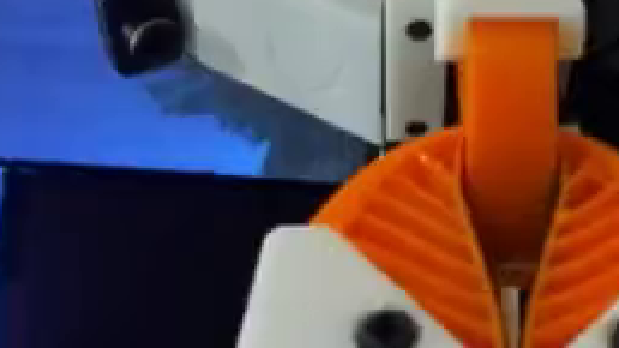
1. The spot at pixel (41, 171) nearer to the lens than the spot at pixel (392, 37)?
Nope.
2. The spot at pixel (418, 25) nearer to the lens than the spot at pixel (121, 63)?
Yep.
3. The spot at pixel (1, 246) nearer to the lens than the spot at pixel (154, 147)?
Yep.
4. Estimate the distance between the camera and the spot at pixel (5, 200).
1.57 m.
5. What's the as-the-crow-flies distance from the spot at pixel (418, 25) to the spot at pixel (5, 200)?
1.40 m.
